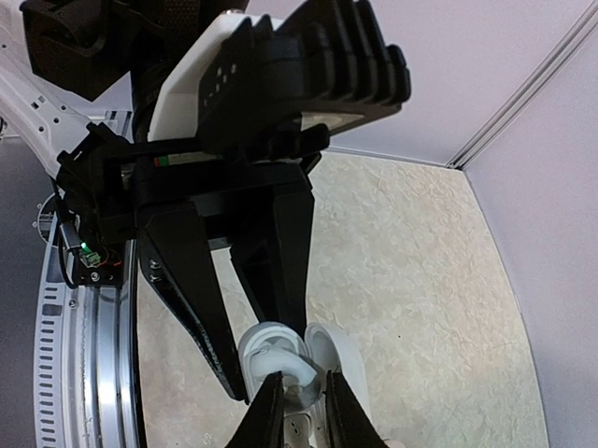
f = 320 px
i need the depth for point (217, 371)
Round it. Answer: 11 cm
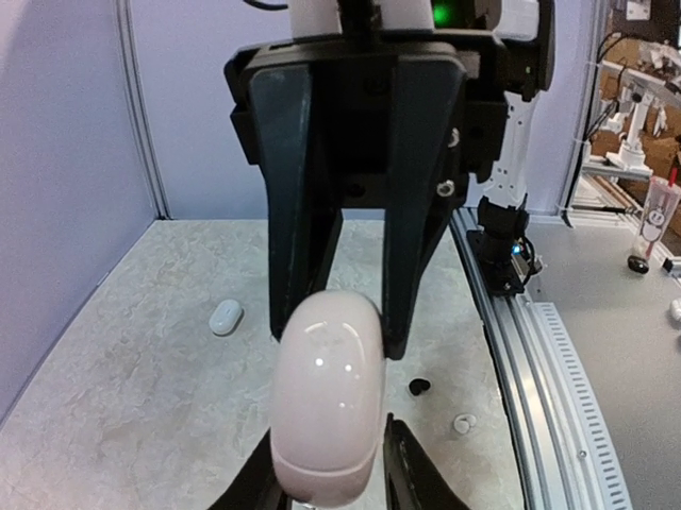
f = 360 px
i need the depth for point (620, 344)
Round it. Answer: 45 cm
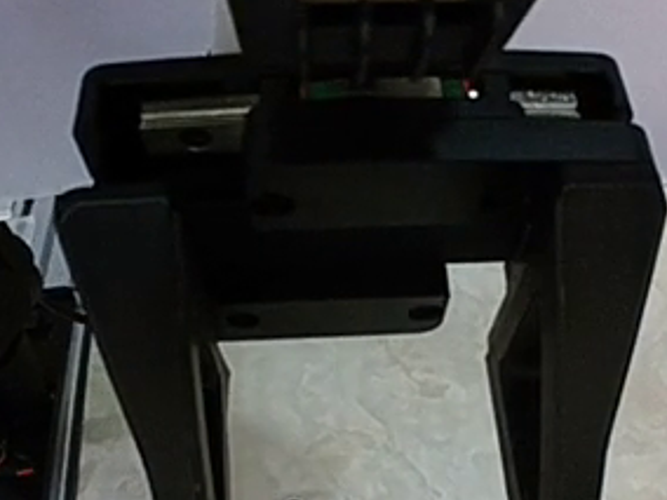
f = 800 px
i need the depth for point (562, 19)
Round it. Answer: 59 cm
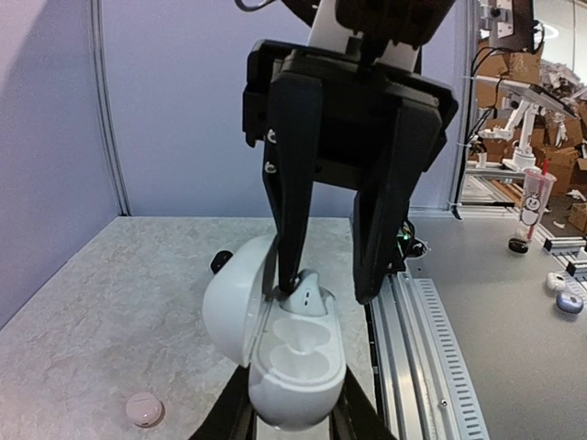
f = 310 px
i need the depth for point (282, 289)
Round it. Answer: 10 cm
